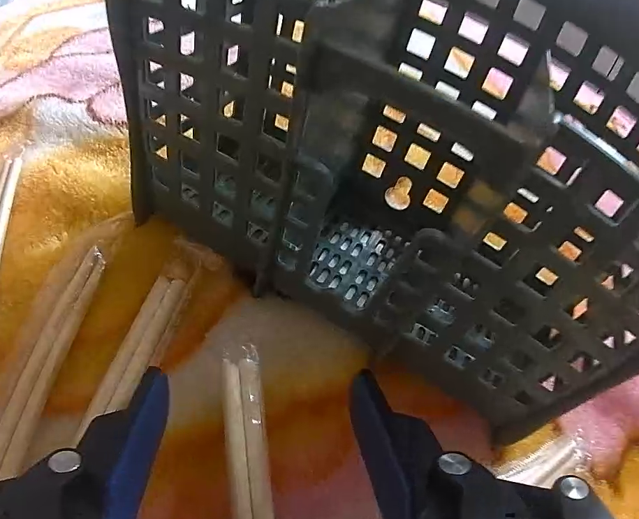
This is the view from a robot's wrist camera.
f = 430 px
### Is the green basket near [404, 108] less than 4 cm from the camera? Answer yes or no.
No

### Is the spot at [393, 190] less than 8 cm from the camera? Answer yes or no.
No

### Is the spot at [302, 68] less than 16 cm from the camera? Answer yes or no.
Yes

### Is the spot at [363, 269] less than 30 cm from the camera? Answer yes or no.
Yes

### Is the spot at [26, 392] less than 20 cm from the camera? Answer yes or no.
Yes

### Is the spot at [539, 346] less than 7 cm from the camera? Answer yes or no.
No

